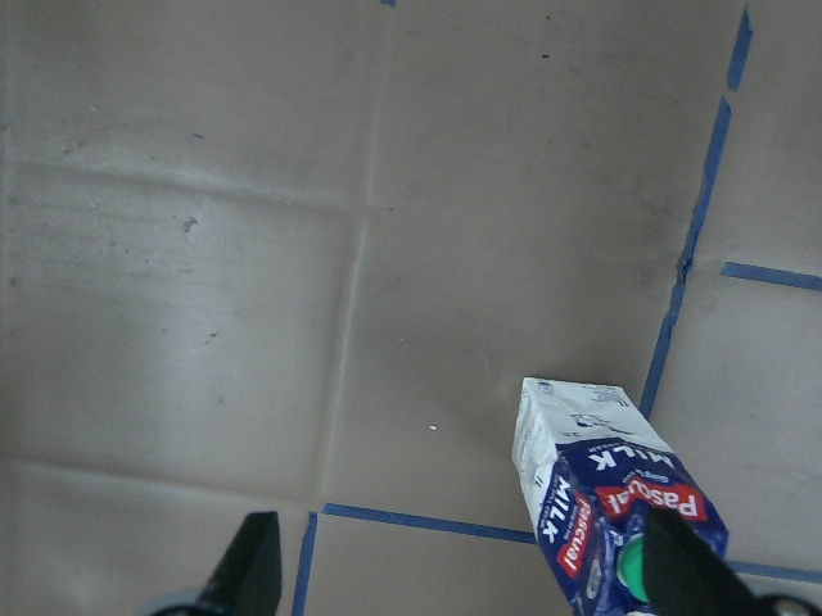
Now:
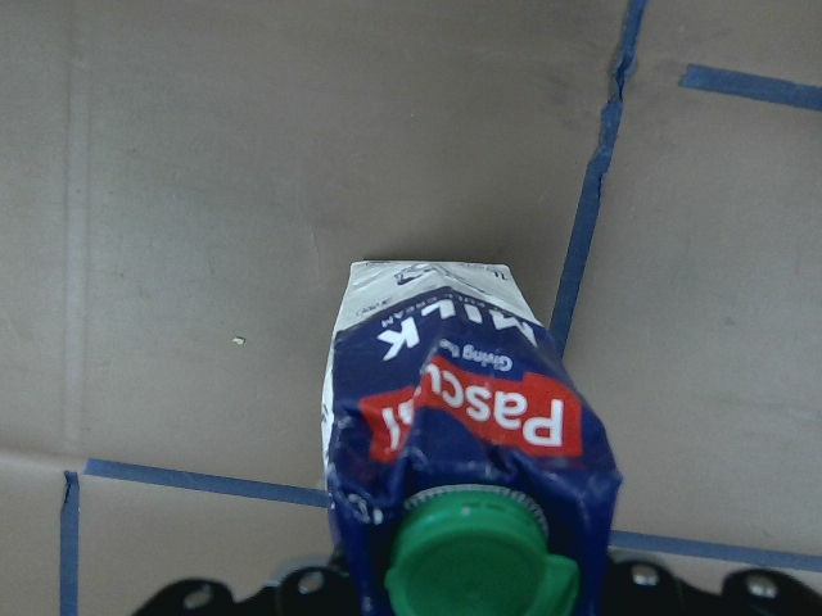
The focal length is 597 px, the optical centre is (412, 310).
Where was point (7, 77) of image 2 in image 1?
[303, 269]
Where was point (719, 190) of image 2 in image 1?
[746, 336]
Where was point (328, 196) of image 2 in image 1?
[497, 340]
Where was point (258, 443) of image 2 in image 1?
[440, 493]
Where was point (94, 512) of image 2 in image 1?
[325, 539]
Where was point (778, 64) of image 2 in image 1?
[783, 262]
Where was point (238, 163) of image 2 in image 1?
[442, 320]
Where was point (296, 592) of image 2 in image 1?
on the gripper
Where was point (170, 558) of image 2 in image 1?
[373, 570]
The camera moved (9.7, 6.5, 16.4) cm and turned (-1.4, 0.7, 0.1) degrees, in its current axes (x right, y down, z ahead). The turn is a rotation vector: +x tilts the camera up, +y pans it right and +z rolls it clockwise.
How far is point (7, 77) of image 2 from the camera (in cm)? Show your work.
Same point in image 1: (303, 269)
Lens distortion: small
Corrected for the turn = (303, 269) rotated by (1.4, -0.7, -0.1) degrees = (295, 254)
Parallax in x = 295 - 7 = 288 px
Pixels from centre = 295 - 412 = -117 px
Depth = (focal length · move right - pixels from centre · move ahead) / parallax = (597 · 9.7 - (-117) · 16.4) / 288 = (5790.9 - (-1918.8)) / 288 = 7709.7 / 288 = 26.8 cm
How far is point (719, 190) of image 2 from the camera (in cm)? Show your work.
Same point in image 1: (746, 336)
Lens distortion: small
Corrected for the turn = (746, 336) rotated by (1.4, -0.7, -0.1) degrees = (736, 321)
Parallax in y = 321 - 190 = 131 px
Pixels from centre = 321 - 310 = 11 px
Depth = (focal length · move down - pixels from centre · move ahead) / parallax = (597 · 6.5 - 11 · 16.4) / 131 = (3880.5 - 180.4) / 131 = 3700.1 / 131 = 28.2 cm
